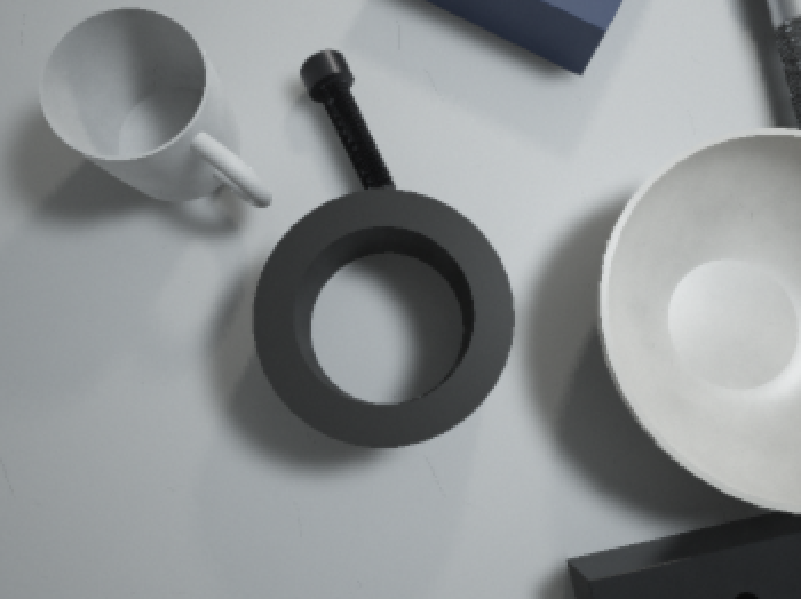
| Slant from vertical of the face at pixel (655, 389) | 54° |
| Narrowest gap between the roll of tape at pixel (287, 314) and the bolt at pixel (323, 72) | 0.008 meters |
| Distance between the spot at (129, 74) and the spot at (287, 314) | 0.152 meters |
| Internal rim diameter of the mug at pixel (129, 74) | 0.067 meters |
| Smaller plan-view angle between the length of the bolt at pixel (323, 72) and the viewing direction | 24° |
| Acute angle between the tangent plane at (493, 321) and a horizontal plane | 0° |
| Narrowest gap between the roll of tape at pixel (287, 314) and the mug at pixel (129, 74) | 0.020 meters |
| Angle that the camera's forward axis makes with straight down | 9° |
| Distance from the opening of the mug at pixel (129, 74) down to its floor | 0.059 meters |
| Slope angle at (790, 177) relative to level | 57° |
